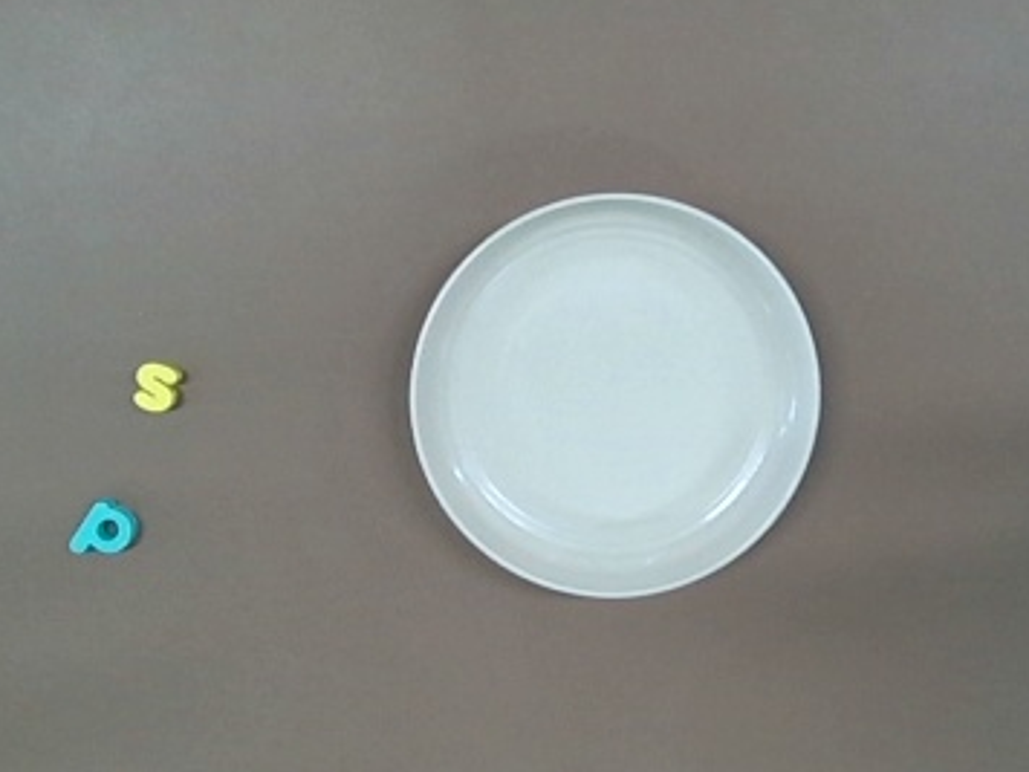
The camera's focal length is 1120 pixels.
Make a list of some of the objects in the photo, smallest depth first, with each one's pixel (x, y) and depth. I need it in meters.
- white plate: [614, 394], 0.560 m
- blue letter: [108, 527], 0.571 m

